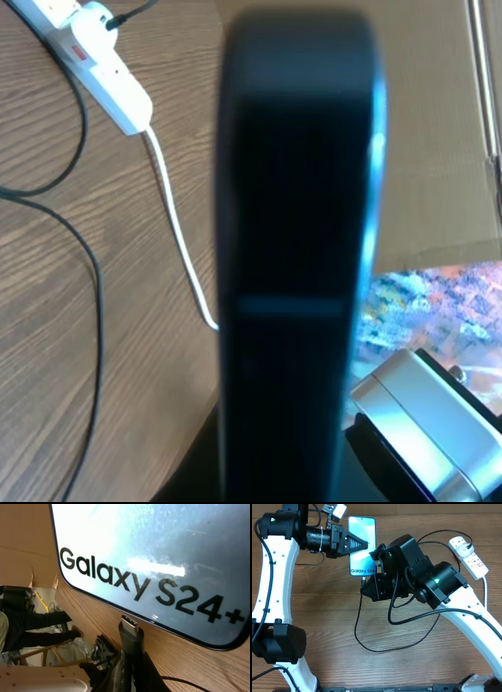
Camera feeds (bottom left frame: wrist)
Question: The spot at pixel (125,653) or the spot at pixel (221,547): which one is farther away from the camera?
Answer: The spot at pixel (125,653)

Question: Camera distance of the spot at pixel (126,650)?
Answer: Around 8.6 cm

Question: What is the distance between the spot at pixel (156,571) and the spot at pixel (97,522), measured point to point?
Answer: Around 2.4 cm

Question: closer one? the spot at pixel (156,571) / the spot at pixel (42,554)
Answer: The spot at pixel (156,571)

Question: Is the spot at pixel (81,583) less than 10 cm away from where the picture was taken? Return a boolean.
Answer: True

Question: Compute the depth of the spot at pixel (97,522) in camera coordinates.
Answer: Around 5.2 cm

